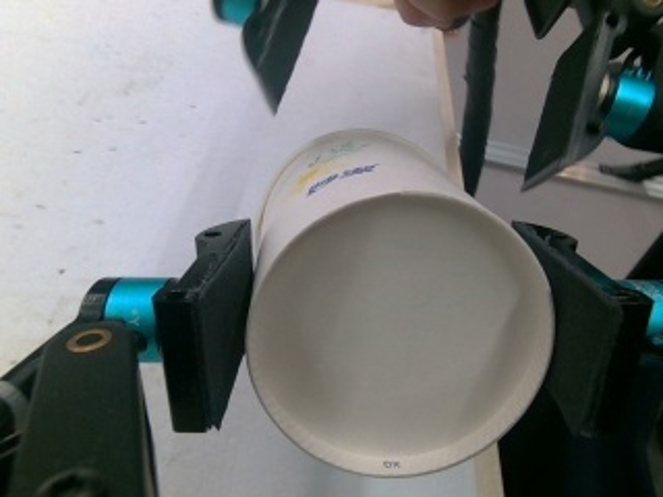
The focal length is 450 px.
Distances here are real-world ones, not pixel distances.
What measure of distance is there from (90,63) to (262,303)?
30.9cm

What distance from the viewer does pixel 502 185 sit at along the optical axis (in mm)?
1082

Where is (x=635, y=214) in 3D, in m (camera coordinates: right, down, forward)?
(0.747, -0.084, 1.084)

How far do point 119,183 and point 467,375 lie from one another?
23.0 cm

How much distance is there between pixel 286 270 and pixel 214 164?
207mm

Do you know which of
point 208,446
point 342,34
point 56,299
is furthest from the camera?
point 342,34

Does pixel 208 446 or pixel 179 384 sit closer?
pixel 179 384

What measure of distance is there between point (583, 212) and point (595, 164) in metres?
0.184

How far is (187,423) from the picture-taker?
0.079 meters

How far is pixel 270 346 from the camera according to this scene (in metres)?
0.081

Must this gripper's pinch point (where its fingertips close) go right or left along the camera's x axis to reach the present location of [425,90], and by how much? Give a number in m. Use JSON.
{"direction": "right", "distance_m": 0.059}

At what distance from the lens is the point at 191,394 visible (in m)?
0.077

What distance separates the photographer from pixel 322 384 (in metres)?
0.083

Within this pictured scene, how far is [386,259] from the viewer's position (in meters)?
0.078

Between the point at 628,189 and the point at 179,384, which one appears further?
the point at 628,189

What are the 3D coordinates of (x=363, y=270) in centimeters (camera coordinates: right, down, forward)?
(0.6, 0.4, 7.8)

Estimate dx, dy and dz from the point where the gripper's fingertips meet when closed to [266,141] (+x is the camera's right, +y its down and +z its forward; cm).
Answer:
(-5.4, -7.4, 17.2)

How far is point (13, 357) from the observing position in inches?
7.55

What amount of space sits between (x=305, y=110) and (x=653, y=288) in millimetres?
261

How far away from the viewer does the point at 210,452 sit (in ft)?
0.586

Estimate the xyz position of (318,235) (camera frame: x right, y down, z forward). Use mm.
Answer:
(-2, -2, 77)

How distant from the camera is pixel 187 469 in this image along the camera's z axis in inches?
6.87

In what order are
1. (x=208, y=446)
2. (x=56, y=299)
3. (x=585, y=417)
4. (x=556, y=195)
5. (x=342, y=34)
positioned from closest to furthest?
(x=585, y=417)
(x=208, y=446)
(x=56, y=299)
(x=342, y=34)
(x=556, y=195)

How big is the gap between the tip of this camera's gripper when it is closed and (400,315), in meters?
0.033

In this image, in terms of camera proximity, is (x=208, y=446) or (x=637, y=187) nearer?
(x=208, y=446)

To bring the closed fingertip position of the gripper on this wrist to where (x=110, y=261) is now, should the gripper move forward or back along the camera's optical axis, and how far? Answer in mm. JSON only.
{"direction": "forward", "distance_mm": 111}

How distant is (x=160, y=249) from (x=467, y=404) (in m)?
0.187
